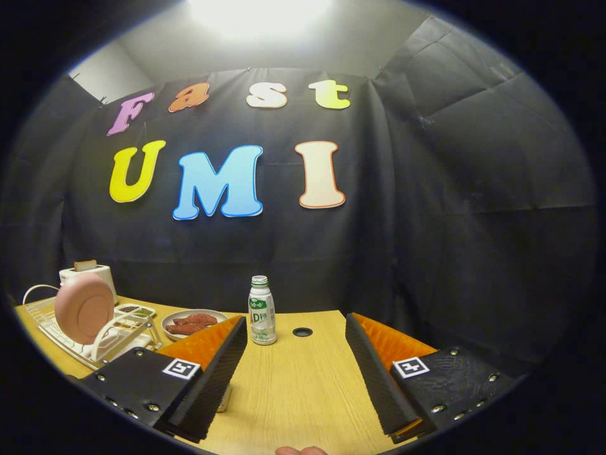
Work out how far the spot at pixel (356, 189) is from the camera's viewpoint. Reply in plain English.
73.7 cm from the camera.
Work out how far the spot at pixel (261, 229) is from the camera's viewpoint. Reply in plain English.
69.0 cm from the camera.
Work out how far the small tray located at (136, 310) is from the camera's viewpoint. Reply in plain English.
46.3 cm from the camera.
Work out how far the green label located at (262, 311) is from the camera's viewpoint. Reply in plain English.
41.4 cm from the camera.
